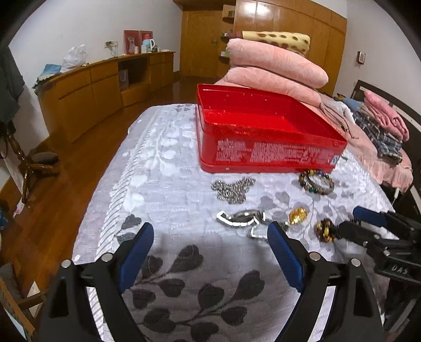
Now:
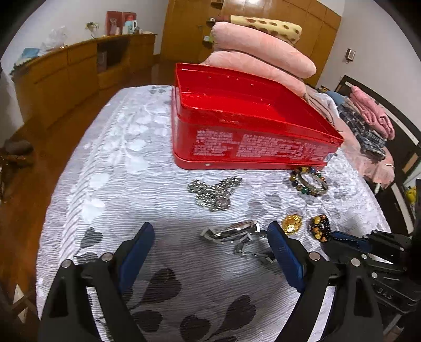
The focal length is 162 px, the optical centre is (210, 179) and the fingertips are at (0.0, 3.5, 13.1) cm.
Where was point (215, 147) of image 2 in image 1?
[232, 154]
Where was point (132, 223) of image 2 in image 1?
[166, 211]
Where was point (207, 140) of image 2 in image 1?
[225, 148]
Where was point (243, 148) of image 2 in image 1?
[255, 154]
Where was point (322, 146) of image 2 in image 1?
[327, 150]
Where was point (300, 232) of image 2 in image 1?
[306, 224]
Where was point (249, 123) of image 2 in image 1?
[258, 133]
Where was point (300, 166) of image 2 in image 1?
[308, 169]
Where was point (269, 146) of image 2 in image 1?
[277, 152]
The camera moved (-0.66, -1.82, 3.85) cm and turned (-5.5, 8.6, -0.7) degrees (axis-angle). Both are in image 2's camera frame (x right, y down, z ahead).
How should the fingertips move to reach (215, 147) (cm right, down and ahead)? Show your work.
Match in image 1: (232, 154)
Lens distortion: small
Corrected for the turn = (232, 154) rotated by (5.5, -8.6, 0.7) degrees = (208, 138)
Disparity in y = 138 − 147 = -9 px, too small to triangulate
Estimated depth ≈ 15.1 cm
Right of the camera = (x − centre x) × depth / focal length = (215 − 210) × 15.1 / 162 = 0.5 cm
Down from the camera = (y − centre y) × depth / focal length = (147 − 179) × 15.1 / 162 = -3.0 cm
From the fingertips = (right, down, depth) − fingertips = (0.5, -3.0, 15.1) − (0.0, 3.5, 13.1) = (0.5, -6.5, 2.0) cm
Would the fingertips close on that exact spot? no
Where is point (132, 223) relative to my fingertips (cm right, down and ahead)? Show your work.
Match in image 1: (166, 211)
Lens distortion: too large to triangulate
Estimated depth ≈ 11.6 cm
Right of the camera ≈ -6.3 cm
Down from the camera ≈ 3.6 cm
From the fingertips = (right, down, depth) − fingertips = (-6.3, 3.6, 11.6) − (0.0, 3.5, 13.1) = (-6.3, 0.1, -1.5) cm
Would the fingertips close on that exact spot? no
